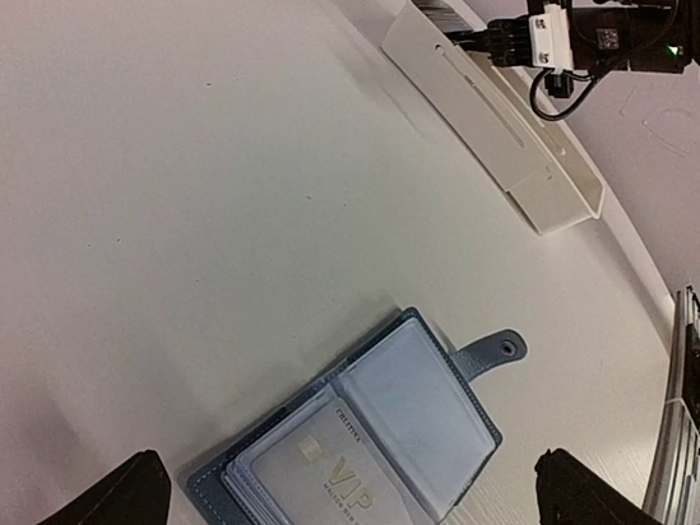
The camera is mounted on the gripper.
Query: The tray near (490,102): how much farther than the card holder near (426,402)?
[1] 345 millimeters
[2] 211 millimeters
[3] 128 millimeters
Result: [3]
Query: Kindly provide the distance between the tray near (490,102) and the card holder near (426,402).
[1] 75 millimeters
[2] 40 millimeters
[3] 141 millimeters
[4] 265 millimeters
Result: [4]
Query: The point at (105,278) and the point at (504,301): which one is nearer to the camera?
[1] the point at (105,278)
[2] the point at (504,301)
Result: [1]
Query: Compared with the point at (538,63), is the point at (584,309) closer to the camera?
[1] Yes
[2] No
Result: [2]
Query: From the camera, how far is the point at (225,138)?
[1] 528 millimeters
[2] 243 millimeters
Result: [2]
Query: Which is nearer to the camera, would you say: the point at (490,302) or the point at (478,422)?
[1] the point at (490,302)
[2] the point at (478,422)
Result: [2]
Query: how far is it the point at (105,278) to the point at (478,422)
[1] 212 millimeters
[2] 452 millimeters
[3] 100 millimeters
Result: [1]
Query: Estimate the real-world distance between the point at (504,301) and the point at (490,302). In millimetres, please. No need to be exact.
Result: 19 millimeters.
